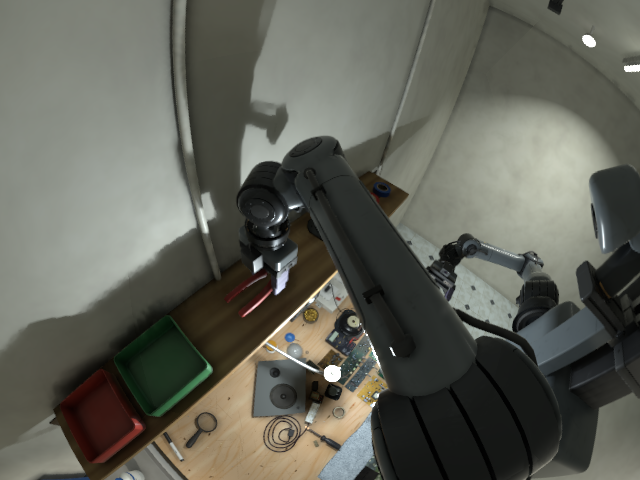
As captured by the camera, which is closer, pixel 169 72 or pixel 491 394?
pixel 491 394

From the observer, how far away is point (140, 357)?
344 millimetres

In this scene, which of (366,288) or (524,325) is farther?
(524,325)

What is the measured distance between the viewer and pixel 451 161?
2.00m

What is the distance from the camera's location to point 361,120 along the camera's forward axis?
621 millimetres

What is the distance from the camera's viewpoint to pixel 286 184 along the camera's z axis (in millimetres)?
278

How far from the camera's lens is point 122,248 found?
0.27 meters

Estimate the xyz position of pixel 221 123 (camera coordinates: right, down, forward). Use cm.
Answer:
(-13.9, -16.5, 30.1)

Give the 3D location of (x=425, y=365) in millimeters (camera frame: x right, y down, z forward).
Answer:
(52, 61, 101)

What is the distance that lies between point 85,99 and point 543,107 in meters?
2.44

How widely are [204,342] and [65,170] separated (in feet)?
1.22

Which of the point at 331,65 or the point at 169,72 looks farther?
the point at 331,65

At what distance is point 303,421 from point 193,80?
1.06 meters

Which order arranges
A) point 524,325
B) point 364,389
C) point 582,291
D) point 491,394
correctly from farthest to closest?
point 364,389 > point 524,325 > point 582,291 > point 491,394

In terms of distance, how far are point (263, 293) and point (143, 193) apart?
275mm

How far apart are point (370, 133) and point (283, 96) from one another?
43.1 cm

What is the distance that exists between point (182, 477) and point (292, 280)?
96.8 centimetres

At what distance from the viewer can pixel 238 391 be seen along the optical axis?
2.669ft

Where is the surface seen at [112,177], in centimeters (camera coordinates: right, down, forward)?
(-24.4, -7.3, 20.9)

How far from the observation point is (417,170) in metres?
1.82

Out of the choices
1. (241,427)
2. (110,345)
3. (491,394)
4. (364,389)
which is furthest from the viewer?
(364,389)

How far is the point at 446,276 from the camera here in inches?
27.24

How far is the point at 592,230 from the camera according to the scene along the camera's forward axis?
124.4cm
